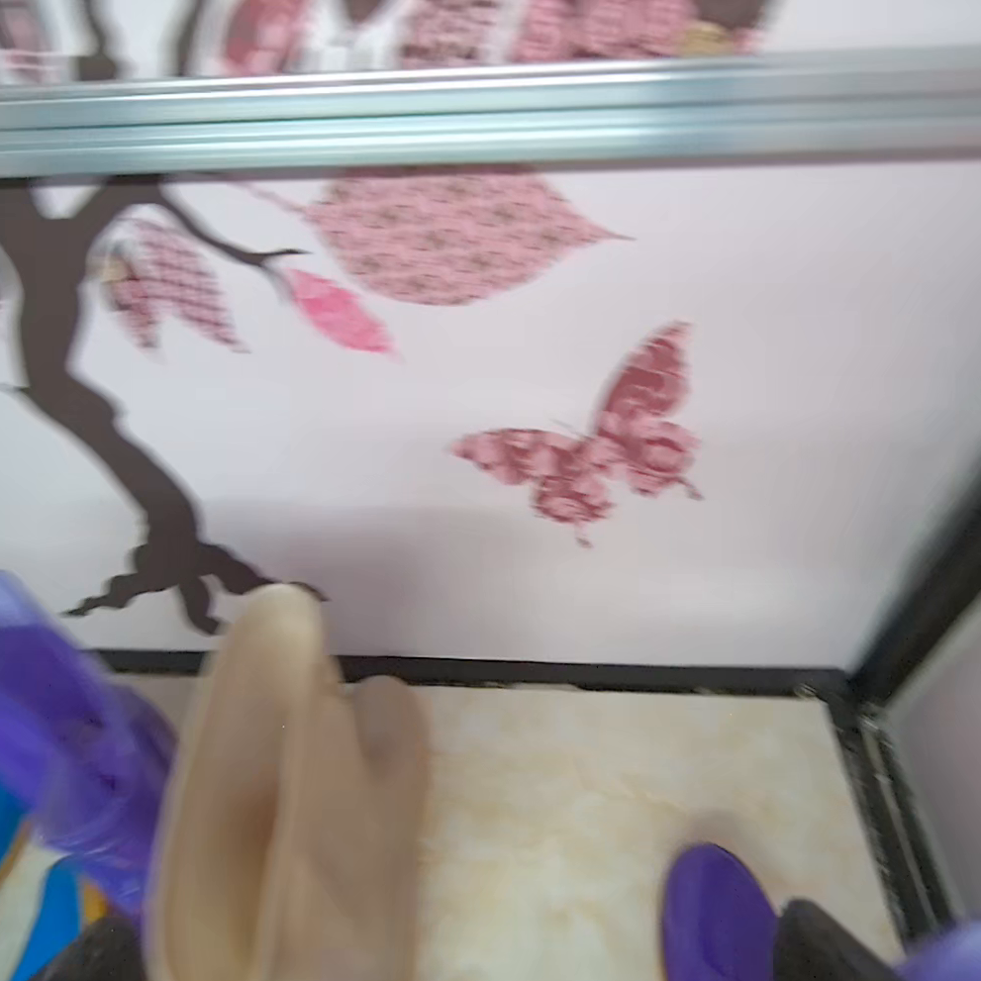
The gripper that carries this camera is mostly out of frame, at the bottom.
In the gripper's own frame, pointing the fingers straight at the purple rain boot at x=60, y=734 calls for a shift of 18.6 cm to the left and 11.6 cm down.
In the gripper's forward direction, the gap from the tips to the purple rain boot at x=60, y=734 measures 18.2 cm.
